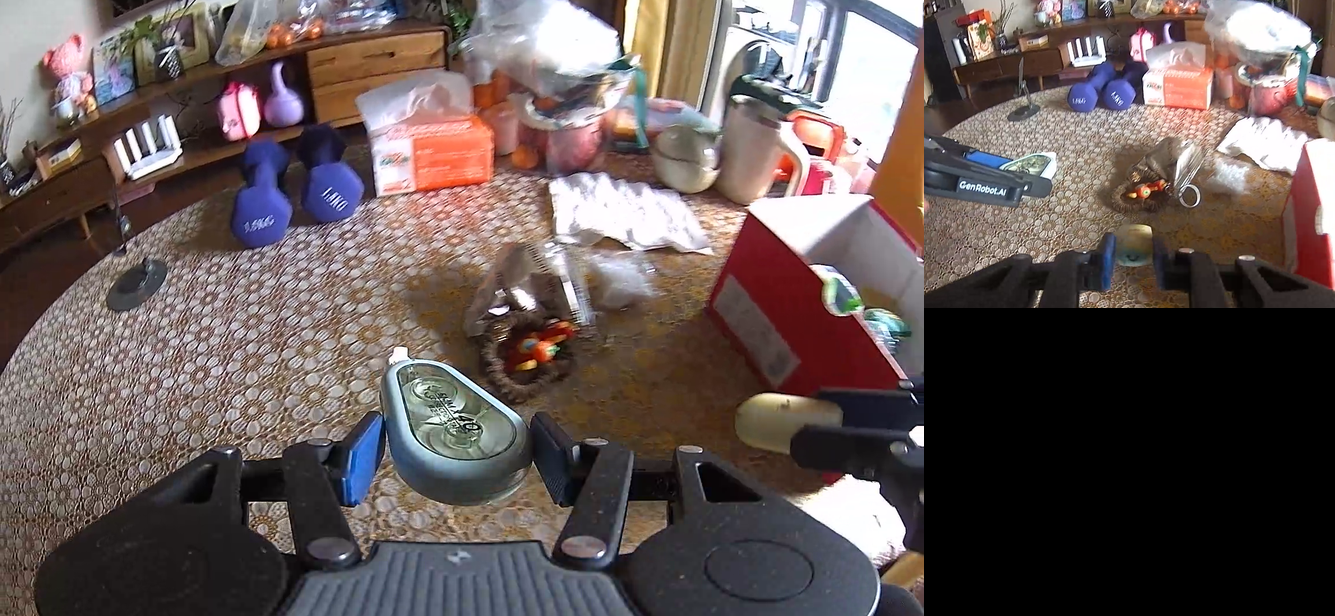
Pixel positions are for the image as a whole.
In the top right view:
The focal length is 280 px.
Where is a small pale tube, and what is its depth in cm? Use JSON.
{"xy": [1134, 248], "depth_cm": 13.0}
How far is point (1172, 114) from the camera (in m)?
0.531
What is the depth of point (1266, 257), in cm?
27.5
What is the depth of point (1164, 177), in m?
0.365
